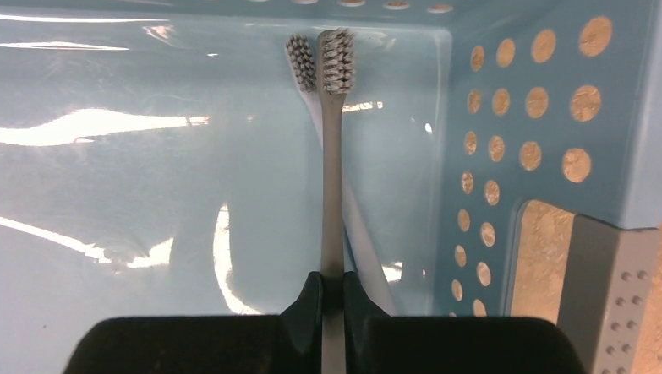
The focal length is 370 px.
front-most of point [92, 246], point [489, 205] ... Point [489, 205].
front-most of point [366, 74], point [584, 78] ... Point [584, 78].
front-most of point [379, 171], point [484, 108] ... Point [484, 108].
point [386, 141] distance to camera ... 0.148m.
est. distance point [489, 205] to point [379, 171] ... 0.046m.
